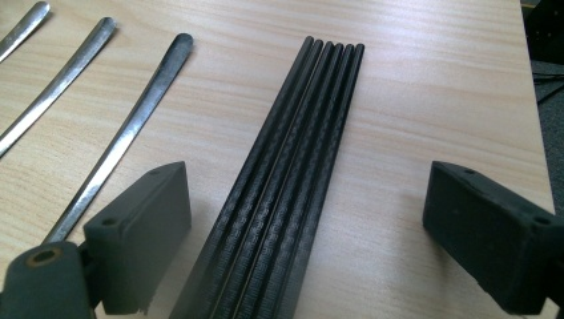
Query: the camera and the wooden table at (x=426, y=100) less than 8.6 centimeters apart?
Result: No.
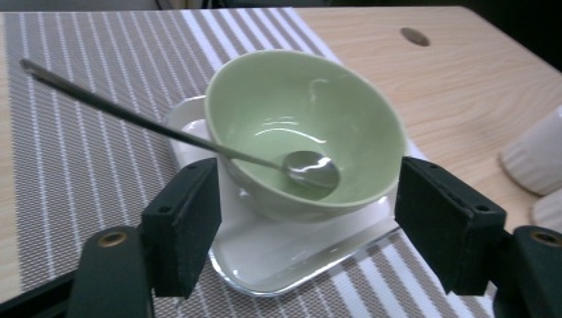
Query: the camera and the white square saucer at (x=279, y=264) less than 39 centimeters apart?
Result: Yes.
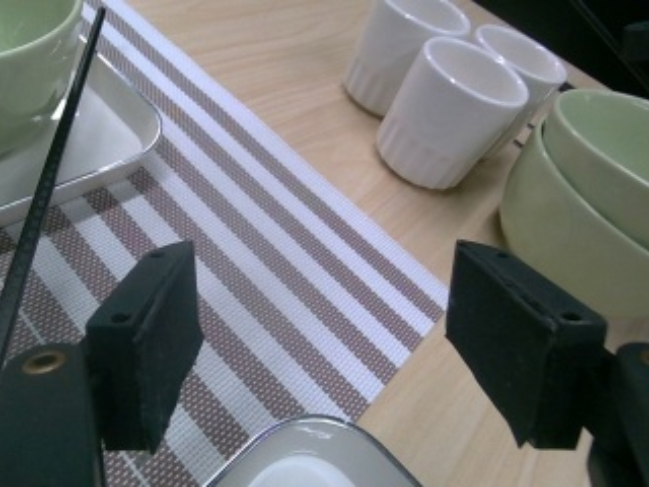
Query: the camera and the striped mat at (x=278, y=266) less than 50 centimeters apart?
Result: Yes.
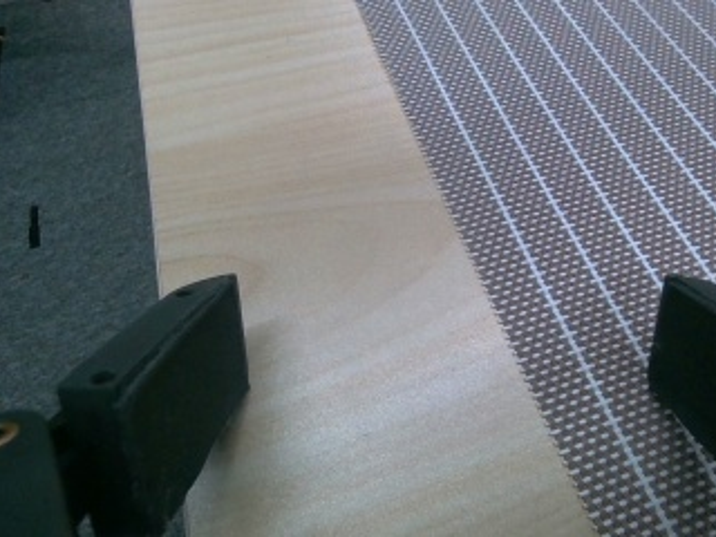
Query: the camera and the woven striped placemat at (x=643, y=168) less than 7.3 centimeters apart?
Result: No.
